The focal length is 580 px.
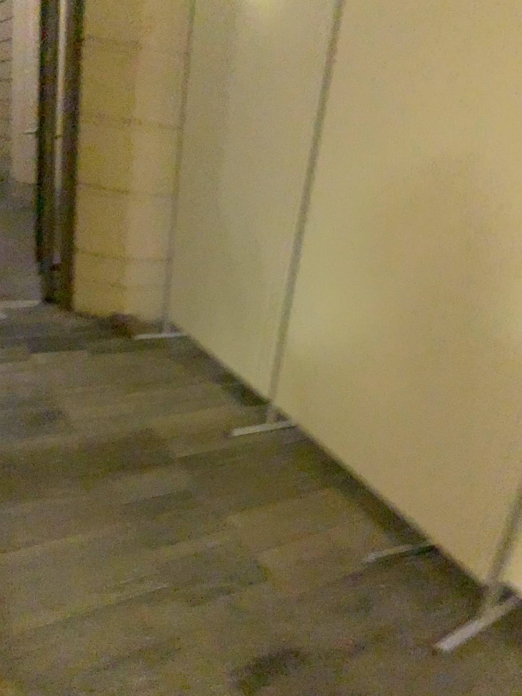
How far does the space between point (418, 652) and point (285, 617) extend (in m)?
0.37

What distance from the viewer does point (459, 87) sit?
1.68m

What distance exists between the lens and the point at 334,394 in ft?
7.40

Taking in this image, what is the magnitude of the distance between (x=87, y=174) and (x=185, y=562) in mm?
2577

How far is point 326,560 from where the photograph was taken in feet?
6.19

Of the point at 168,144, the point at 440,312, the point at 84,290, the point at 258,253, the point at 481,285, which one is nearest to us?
the point at 481,285

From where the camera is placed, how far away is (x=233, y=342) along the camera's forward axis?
2.93 meters

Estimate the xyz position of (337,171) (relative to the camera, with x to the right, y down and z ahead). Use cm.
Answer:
(29, -64, 217)

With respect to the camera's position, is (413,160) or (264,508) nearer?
(413,160)

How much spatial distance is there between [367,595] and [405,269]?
1.03m

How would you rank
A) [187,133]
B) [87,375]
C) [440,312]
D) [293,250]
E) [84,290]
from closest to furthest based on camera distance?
[440,312], [293,250], [87,375], [187,133], [84,290]

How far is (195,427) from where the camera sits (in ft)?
8.54

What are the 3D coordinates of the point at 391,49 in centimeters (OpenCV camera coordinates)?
(43, -95, 189)

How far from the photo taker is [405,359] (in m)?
1.92

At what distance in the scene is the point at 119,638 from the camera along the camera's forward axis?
149cm

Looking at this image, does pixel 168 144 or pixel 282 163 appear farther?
pixel 168 144

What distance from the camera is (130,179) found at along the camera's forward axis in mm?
3521

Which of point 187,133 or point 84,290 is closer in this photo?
point 187,133

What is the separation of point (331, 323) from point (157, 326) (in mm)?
1763

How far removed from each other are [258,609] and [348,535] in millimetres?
493

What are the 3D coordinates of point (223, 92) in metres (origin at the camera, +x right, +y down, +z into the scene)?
(-0.18, -1.22, 2.84)

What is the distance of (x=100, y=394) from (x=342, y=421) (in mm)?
1207

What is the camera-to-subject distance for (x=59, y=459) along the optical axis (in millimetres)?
2195
